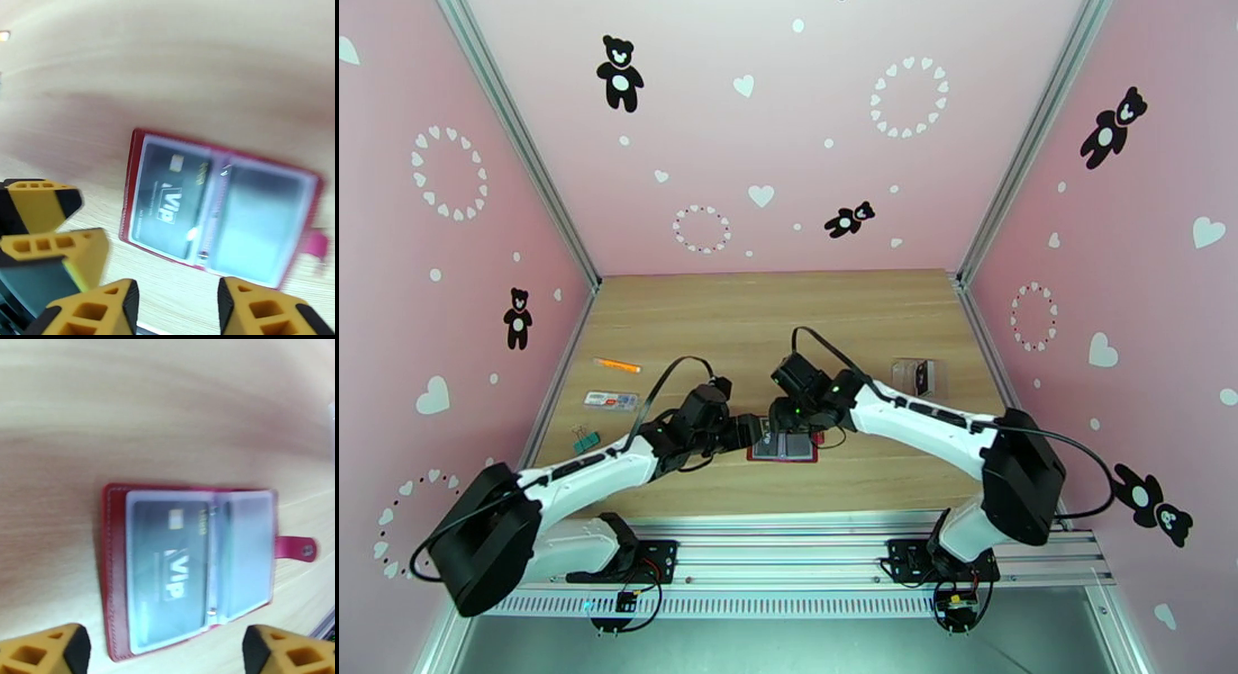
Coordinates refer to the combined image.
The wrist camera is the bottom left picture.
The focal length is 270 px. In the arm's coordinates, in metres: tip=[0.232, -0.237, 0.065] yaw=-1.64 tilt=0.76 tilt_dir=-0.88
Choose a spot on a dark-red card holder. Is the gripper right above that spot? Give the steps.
Dark-red card holder: pixel (112, 576)
Spot straight below the gripper: (109, 600)
Error right in the image: about 0.002 m
Error up in the image: about 0.014 m
Image right, in the arm's axes = (cos(yaw), sin(yaw)) = (cos(-1.64), sin(-1.64)) = (-0.069, -0.998)
Image up, in the arm's axes = (-sin(yaw), cos(yaw)) = (0.998, -0.069)
Move = error right * image right + error up * image up = 0.002 * (-0.069, -0.998) + 0.014 * (0.998, -0.069) = (0.014, -0.003) m
Goal = tip + move = (0.232, -0.237) + (0.014, -0.003) = (0.246, -0.240) m
Distance to move = sqrt(0.014^2 + (-0.003)^2) = 0.014 m
Lined up (within 0.02 m)? 0.014 < 0.02, so yes
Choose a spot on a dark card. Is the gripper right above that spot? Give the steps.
Dark card: pixel (172, 564)
Spot straight below the gripper: (109, 600)
Error right in the image: about 0.037 m
Error up in the image: about 0.018 m
Image right, in the arm's axes = (cos(yaw), sin(yaw)) = (cos(-1.64), sin(-1.64)) = (-0.069, -0.998)
Image up, in the arm's axes = (-sin(yaw), cos(yaw)) = (0.998, -0.069)
Move = error right * image right + error up * image up = 0.037 * (-0.069, -0.998) + 0.018 * (0.998, -0.069) = (0.015, -0.038) m
Goal = tip + move = (0.232, -0.237) + (0.015, -0.038) = (0.247, -0.275) m
Distance to move = sqrt(0.015^2 + (-0.038)^2) = 0.041 m
Lined up (within 0.02 m)? 0.041 >= 0.02, so no
